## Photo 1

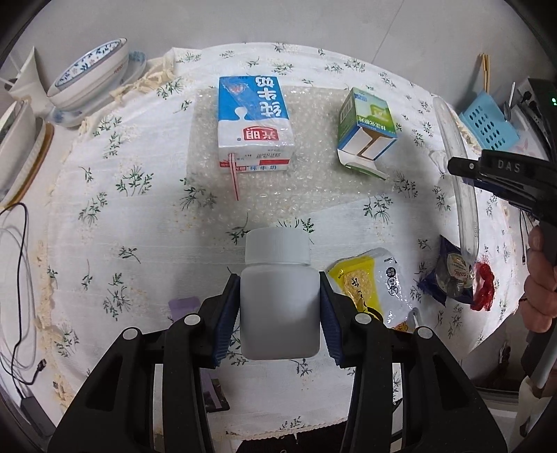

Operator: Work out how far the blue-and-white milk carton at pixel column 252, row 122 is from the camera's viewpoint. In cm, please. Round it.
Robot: 17 cm
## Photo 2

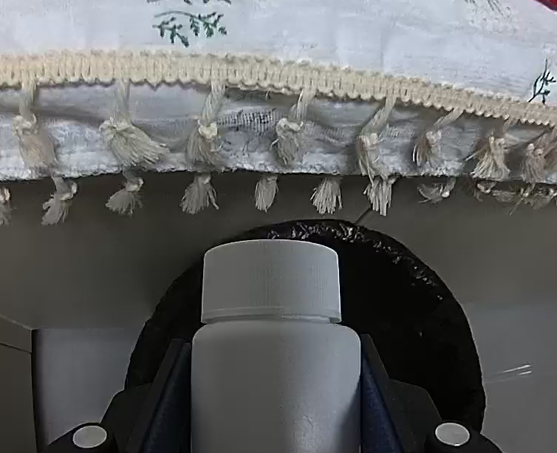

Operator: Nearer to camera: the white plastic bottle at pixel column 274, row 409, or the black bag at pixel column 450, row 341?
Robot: the white plastic bottle
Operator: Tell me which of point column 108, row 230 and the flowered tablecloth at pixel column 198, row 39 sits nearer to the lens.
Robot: the flowered tablecloth at pixel column 198, row 39
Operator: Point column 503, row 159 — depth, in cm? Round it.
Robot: 19 cm
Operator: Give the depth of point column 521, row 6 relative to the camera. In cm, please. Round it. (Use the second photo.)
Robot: 19 cm
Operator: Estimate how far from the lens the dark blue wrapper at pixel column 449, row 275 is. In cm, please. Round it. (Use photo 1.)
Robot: 18 cm
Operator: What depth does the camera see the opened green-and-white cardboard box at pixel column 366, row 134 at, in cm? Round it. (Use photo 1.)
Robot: 19 cm
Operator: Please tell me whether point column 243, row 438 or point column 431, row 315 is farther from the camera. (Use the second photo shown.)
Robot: point column 431, row 315
